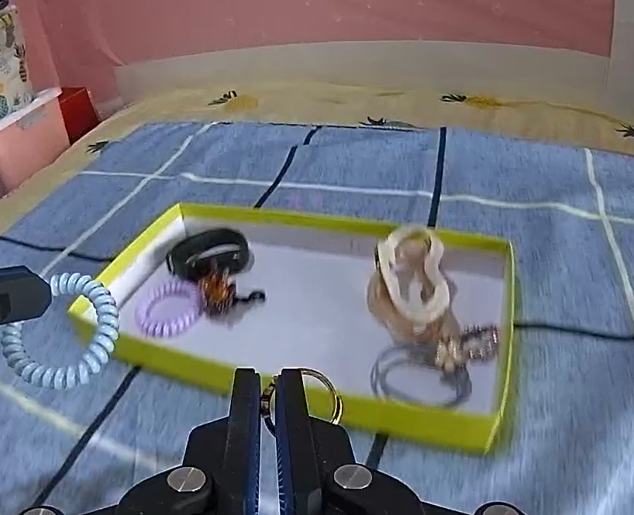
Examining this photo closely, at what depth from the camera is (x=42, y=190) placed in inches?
45.41

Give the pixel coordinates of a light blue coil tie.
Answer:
[65, 338]

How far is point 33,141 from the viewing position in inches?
51.80

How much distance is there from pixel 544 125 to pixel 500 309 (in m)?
1.06

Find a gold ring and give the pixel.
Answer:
[321, 389]

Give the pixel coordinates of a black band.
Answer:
(208, 249)

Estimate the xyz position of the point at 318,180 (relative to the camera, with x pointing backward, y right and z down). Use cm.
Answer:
(-47.8, 0.3, -7.7)

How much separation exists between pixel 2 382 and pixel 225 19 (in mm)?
1436

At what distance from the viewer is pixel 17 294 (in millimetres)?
160

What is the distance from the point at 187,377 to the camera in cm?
27.5

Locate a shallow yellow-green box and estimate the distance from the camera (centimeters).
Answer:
[499,412], 21.1 centimeters

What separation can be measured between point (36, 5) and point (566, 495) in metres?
2.21

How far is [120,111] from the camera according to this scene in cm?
159.1

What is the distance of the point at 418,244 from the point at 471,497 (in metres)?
0.17

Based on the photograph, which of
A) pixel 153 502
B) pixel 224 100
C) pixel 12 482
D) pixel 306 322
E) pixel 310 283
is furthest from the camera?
pixel 224 100

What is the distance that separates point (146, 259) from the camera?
37.0 cm

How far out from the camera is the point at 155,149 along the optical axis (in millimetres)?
596

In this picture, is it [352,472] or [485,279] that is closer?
[352,472]

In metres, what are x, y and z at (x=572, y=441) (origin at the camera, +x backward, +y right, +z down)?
(-0.219, 0.142, 0.098)

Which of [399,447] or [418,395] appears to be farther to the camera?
[418,395]

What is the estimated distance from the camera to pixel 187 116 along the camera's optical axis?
1448 mm

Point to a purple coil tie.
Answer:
(170, 319)
